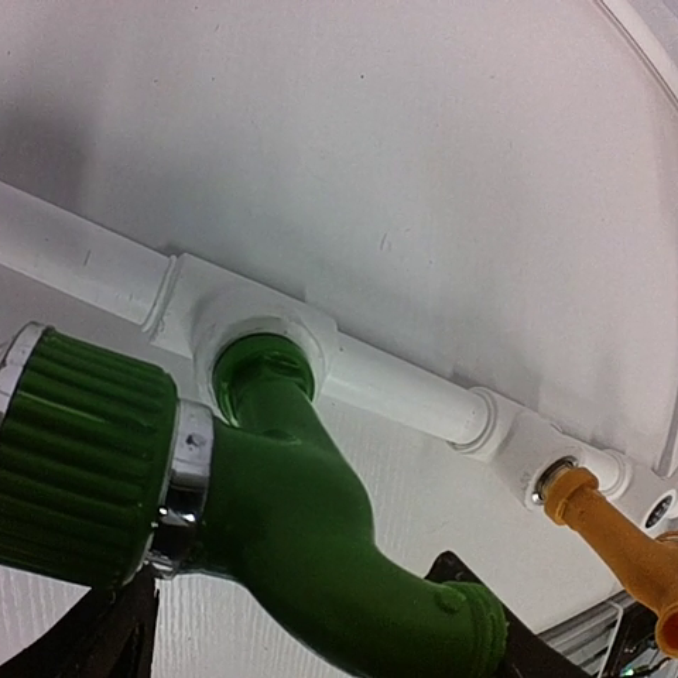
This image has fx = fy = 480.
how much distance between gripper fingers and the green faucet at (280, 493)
2.7 centimeters.
